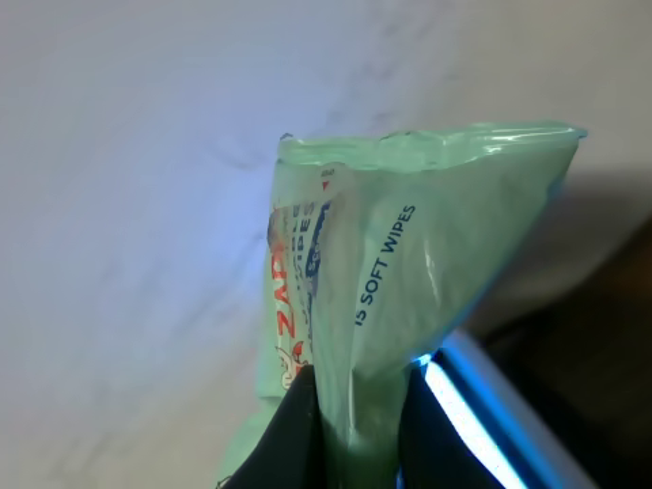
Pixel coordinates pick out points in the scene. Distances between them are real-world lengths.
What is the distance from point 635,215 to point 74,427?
29.1 centimetres

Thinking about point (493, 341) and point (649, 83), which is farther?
point (493, 341)

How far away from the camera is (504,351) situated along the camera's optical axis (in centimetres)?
23.6

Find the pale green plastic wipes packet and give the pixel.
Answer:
[395, 272]

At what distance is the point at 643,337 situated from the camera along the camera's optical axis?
0.177 metres

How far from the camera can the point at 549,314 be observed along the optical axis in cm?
22.2

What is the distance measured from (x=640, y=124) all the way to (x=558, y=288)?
0.086 metres

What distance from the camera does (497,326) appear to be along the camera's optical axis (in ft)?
0.770

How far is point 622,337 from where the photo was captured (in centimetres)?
18.4

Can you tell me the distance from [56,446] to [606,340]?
27.3 centimetres

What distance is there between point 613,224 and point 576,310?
0.045m

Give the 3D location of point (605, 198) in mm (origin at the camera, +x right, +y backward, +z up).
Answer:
(125, -189, 20)

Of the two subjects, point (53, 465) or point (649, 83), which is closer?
point (649, 83)

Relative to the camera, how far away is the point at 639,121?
0.558ft

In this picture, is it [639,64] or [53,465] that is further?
[53,465]

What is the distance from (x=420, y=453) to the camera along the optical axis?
0.212 ft

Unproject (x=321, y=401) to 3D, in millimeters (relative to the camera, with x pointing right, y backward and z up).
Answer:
(-1, -79, -28)

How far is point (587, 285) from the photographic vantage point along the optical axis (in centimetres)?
21.1
